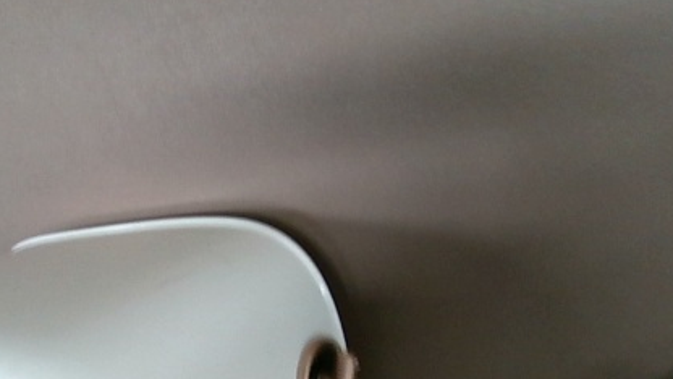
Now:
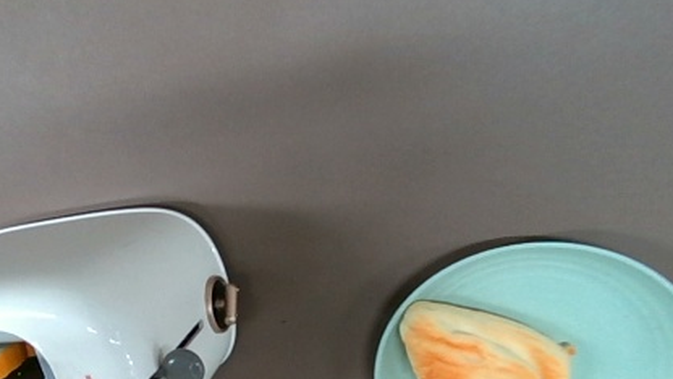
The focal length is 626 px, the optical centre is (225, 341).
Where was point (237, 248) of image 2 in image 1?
[364, 286]
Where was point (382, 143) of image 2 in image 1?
[669, 111]
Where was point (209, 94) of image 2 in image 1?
[334, 29]
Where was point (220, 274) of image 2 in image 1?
[332, 332]
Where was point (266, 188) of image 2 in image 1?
[422, 193]
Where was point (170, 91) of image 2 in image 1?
[270, 27]
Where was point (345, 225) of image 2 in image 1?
[565, 266]
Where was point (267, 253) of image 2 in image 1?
[416, 301]
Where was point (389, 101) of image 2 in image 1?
out of view
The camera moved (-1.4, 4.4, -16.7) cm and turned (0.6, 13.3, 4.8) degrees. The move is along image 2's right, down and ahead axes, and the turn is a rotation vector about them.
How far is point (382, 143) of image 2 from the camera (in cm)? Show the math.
Same point in image 1: (669, 111)
Lens distortion: small
Without the rotation = (669, 111) rotated by (-0.6, -13.3, -4.8) degrees = (460, 118)
Parallax in x = 460 − 382 = 78 px
Pixels from centre = 460 − 225 = 235 px
Depth = (focal length × move right − pixels from centre × move ahead) ÷ parallax = (626 × (-1.4) − 235 × (-16.7)) ÷ 78 = (-876.4 − (-3924.5)) ÷ 78 = 3048.1 ÷ 78 = 39.1 cm
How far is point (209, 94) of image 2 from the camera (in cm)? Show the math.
Same point in image 1: (334, 29)
Lens distortion: small
Without the rotation = (334, 29) rotated by (-0.6, -13.3, -4.8) degrees = (162, 38)
Parallax in y = 38 − 94 = -56 px
Pixels from centre = 38 − 341 = -303 px
Depth = (focal length × move down − pixels from centre × move ahead) ÷ parallax = (626 × 4.4 − (-303) × (-16.7)) ÷ (-56) = (2754.4 − 5060.1) ÷ (-56) = -2305.7 ÷ (-56) = 41.2 cm
